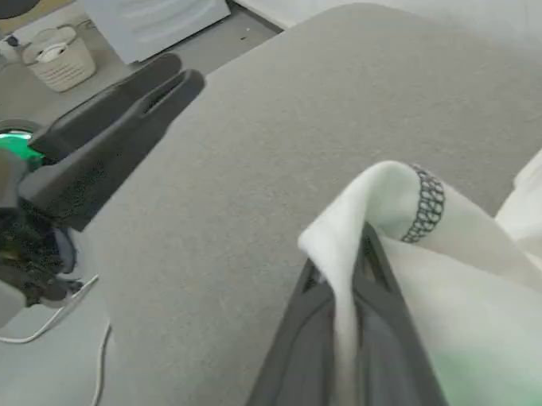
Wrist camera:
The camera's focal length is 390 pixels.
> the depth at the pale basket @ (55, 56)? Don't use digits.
seventy-one inches
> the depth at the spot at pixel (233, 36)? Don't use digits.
sixty-four inches
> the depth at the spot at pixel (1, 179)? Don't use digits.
seven inches
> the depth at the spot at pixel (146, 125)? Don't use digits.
seven inches
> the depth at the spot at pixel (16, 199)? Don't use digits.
seven inches
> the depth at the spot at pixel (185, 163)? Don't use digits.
seventeen inches
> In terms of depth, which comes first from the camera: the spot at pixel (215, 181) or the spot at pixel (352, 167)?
the spot at pixel (352, 167)
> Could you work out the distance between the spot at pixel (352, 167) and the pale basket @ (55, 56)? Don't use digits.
seventy-three inches
